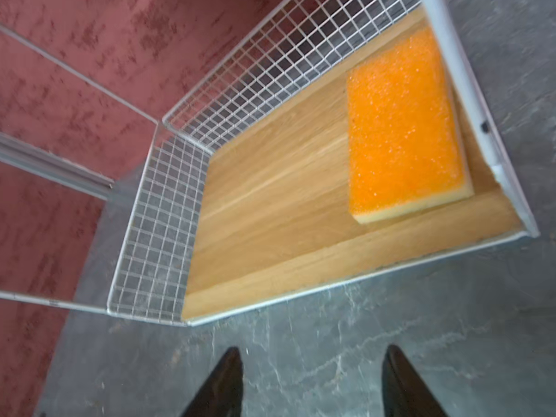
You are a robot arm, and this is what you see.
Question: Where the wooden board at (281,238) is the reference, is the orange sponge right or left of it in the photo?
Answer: right

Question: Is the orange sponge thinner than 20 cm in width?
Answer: Yes

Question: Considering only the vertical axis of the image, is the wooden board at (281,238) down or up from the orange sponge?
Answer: down

